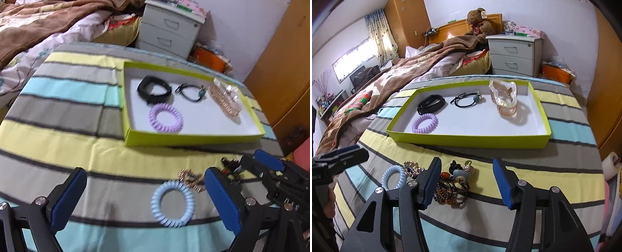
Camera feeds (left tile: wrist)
Looking at this photo, what's the depth of the gold-coloured clip at pixel column 191, row 178?
A) 9.7 cm B) 18.5 cm
B
Looking at this photo, what's the depth of the spot at column 26, row 91?
A) 30.4 cm B) 18.2 cm C) 50.7 cm
B
Looking at this photo, what's the depth of the spot at column 106, row 52?
A) 31.1 cm B) 14.8 cm
A
